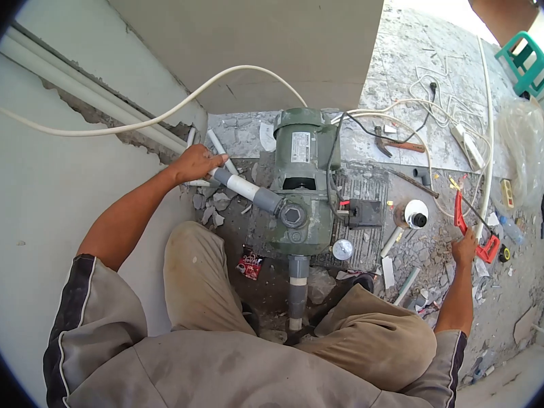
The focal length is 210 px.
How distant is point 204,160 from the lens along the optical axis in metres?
0.418

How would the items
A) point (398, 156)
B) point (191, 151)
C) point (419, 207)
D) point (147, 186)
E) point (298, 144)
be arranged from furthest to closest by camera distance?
point (398, 156), point (419, 207), point (298, 144), point (191, 151), point (147, 186)

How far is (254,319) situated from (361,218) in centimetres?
53.4

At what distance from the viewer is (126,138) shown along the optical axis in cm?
43.5

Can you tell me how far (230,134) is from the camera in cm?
78.8

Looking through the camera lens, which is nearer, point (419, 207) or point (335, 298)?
point (419, 207)

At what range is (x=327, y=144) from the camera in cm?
45.7

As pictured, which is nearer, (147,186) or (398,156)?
(147,186)

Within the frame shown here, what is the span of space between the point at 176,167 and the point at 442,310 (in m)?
0.653

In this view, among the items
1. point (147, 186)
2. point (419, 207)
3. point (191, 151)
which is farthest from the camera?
point (419, 207)

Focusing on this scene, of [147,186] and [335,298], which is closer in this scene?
[147,186]

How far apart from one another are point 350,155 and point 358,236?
293 millimetres

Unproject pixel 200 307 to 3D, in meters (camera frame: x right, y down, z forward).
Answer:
(-0.180, 0.260, 0.457)

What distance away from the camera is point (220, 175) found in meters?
0.443

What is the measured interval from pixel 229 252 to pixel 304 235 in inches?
15.53

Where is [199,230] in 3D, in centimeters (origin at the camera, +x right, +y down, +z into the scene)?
(-20.4, 7.6, 56.1)

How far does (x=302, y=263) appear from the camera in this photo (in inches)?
19.48

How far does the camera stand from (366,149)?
0.679 metres

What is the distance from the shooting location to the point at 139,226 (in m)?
0.323

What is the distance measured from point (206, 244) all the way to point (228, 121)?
1.665ft

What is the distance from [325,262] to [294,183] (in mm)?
258

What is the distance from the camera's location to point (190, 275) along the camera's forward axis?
490 mm

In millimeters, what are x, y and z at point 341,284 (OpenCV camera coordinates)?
(238, 284, 665)
